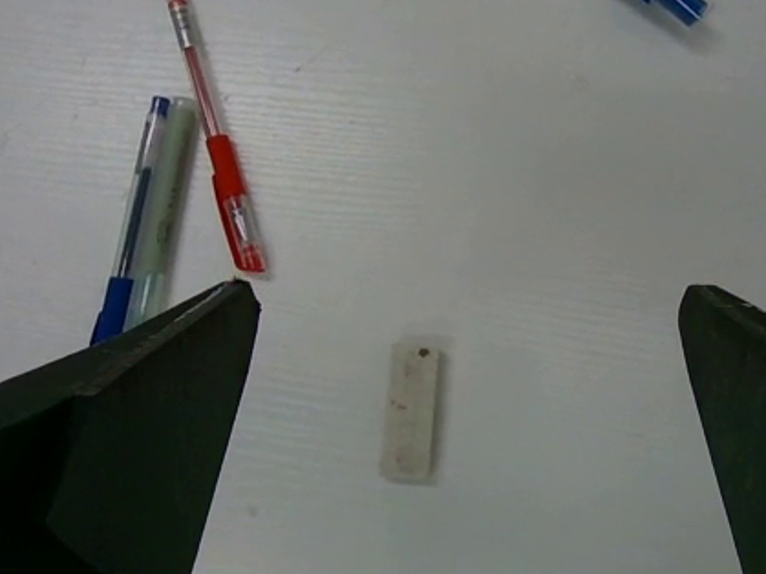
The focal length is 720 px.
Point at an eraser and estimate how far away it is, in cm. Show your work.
Position in the image: (410, 412)
Opposite edges: (405, 482), (416, 343)
Apparent size = √((416 − 405)² + (482 − 343)²) = 139 px
Real size ≈ 5.6 cm
Depth = focal length × real size / apparent size = 720 × 5.6 / 139 = 29.0 cm
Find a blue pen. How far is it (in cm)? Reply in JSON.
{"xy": [134, 214], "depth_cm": 31.7}
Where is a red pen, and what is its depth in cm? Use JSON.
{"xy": [236, 211], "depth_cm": 31.6}
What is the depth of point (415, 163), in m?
0.33
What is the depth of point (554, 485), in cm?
30.2
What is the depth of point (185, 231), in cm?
32.0
